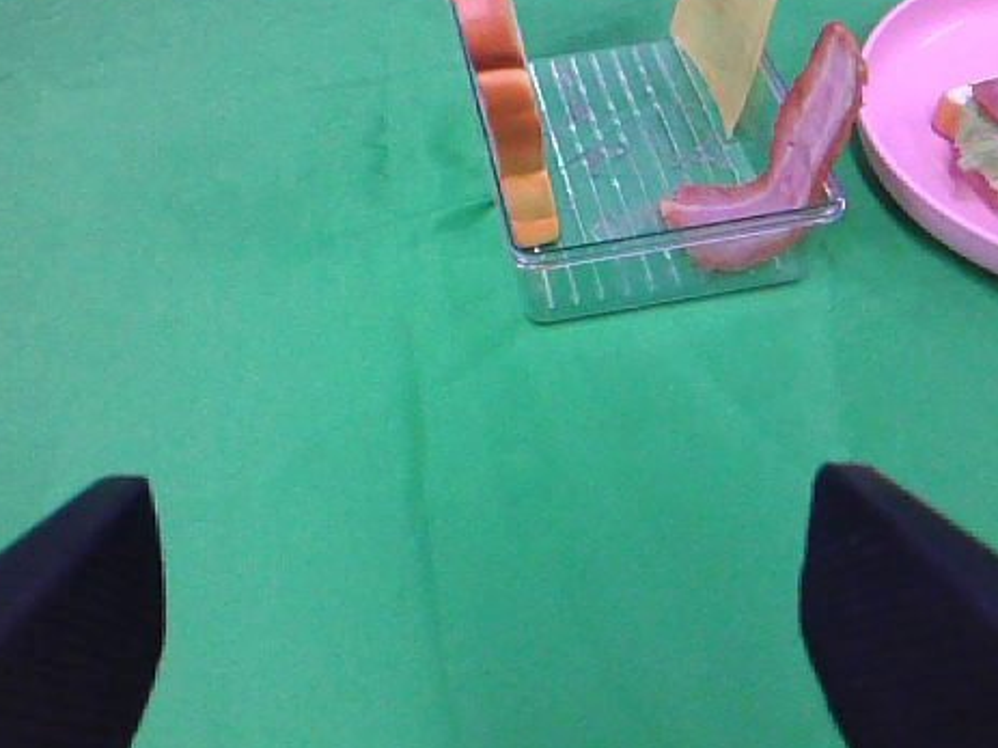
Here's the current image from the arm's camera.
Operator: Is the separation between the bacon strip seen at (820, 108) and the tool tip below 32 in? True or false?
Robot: true
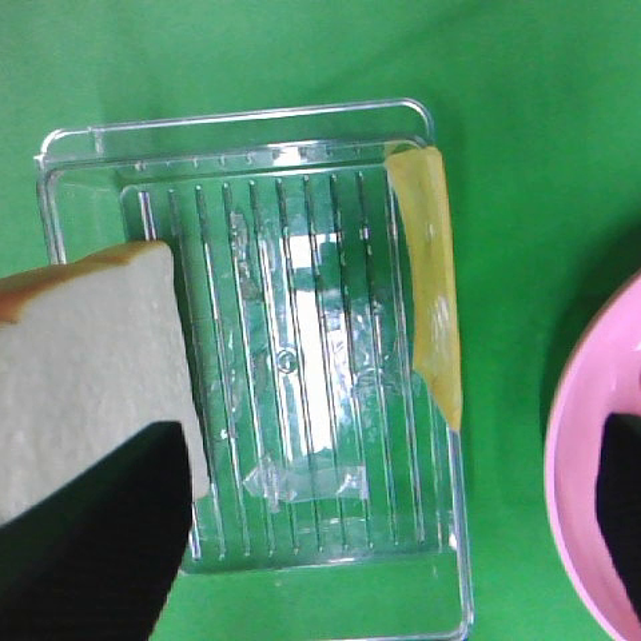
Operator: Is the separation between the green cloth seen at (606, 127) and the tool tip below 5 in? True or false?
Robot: false
